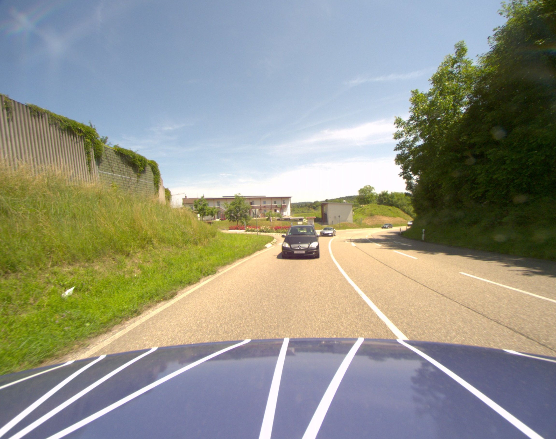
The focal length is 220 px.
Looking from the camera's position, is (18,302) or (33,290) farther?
(33,290)

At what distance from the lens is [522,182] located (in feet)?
39.1

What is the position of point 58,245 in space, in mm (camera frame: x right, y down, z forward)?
(-5141, 628, 5373)

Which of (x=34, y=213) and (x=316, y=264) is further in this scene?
(x=316, y=264)

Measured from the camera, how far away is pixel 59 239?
18.8 feet

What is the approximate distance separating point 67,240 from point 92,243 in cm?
56

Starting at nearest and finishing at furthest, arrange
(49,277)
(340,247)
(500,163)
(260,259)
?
(49,277)
(260,259)
(500,163)
(340,247)

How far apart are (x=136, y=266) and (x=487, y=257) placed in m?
16.4

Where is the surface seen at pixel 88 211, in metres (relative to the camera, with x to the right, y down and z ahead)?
(-6.38, -0.25, 7.74)

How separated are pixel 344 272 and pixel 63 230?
864cm

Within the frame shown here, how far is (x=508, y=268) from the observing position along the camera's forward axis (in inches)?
347

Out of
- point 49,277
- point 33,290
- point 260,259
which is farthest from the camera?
point 260,259

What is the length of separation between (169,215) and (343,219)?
184 ft

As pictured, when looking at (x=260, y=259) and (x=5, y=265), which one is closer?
(x=5, y=265)

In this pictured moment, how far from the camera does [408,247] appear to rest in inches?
726

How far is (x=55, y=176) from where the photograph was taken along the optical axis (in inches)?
335

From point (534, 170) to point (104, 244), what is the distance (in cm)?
1886

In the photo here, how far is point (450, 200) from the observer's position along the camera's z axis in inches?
695

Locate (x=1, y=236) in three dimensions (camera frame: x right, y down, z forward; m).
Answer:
(-5.79, 0.37, 4.85)

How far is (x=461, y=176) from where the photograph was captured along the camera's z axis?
52.0ft

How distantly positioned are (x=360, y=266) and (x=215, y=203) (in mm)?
61963

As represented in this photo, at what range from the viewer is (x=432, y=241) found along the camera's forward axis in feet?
63.2

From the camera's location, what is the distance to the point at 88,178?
11.5m
